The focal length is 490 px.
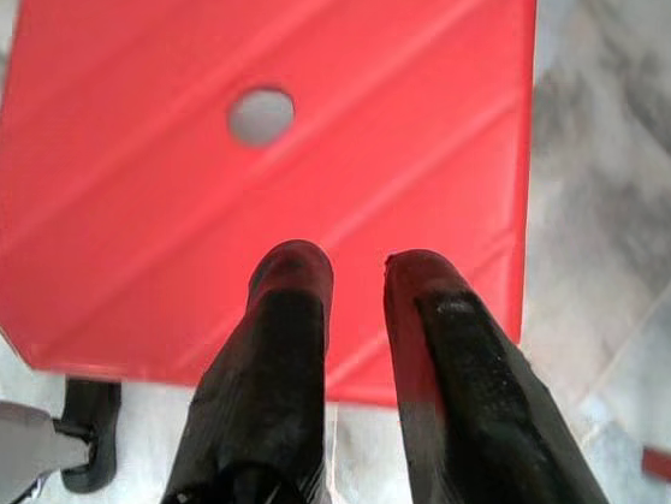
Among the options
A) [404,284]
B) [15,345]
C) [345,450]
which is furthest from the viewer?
[345,450]

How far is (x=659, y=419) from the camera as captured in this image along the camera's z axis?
647mm

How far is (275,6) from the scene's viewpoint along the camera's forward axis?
0.714 feet

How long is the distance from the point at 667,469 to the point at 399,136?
0.638 metres

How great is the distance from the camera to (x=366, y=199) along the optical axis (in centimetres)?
21.1

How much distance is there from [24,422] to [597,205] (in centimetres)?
72.8

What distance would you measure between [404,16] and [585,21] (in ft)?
2.052

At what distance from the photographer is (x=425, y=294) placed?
2.84 inches

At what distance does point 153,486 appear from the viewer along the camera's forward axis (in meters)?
0.615

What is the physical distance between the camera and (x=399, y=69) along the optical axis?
216mm

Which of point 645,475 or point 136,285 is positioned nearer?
point 136,285

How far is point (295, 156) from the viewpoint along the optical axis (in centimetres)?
21.2

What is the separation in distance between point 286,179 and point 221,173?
29 millimetres

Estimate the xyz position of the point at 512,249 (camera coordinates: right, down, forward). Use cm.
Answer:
(7.7, -0.1, 21.3)

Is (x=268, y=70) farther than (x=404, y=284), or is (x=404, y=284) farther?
(x=268, y=70)

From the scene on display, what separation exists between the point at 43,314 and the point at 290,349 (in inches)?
7.50

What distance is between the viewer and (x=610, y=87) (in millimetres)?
690

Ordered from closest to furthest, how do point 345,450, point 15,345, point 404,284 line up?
1. point 404,284
2. point 15,345
3. point 345,450

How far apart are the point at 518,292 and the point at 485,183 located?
0.050 meters

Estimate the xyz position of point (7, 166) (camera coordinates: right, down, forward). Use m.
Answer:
(-0.149, -0.039, 0.211)

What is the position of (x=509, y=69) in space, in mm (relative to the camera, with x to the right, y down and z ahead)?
(78, -83, 218)

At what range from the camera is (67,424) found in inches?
21.92

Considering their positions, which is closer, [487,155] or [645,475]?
[487,155]
